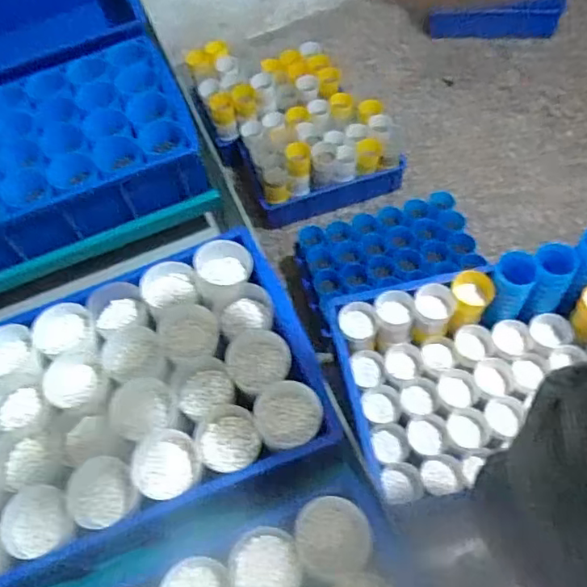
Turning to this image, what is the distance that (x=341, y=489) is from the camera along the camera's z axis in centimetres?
53.3

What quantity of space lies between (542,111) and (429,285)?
0.974m

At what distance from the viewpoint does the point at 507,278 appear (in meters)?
0.925

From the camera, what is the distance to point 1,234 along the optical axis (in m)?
0.721

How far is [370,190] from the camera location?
1.510 m

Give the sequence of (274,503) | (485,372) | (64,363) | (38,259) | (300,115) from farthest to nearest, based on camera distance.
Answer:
(300,115) > (485,372) > (38,259) > (64,363) > (274,503)

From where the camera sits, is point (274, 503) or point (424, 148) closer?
point (274, 503)

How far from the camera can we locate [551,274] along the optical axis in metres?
0.902

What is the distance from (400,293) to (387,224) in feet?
1.311

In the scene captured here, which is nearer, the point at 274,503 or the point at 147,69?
the point at 274,503

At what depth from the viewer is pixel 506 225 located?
4.807ft

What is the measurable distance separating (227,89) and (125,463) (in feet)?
3.851

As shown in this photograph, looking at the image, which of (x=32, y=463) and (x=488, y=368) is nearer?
(x=32, y=463)

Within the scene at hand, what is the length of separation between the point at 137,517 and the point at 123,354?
17.7 centimetres

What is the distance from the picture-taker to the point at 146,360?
0.625m

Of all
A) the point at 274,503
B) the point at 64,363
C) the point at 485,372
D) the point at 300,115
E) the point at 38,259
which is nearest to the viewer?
the point at 274,503

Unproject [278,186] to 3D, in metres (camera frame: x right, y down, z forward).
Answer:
(-0.038, -0.261, 1.380)

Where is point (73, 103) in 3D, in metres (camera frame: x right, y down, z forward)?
(-0.316, -0.273, 0.799)

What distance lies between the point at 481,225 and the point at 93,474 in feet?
3.916

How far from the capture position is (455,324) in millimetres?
961

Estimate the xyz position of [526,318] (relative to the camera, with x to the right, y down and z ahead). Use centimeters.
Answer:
(38.6, 4.0, 97.4)

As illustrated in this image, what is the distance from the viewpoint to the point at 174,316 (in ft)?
2.084

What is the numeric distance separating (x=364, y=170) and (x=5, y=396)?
1.051 metres
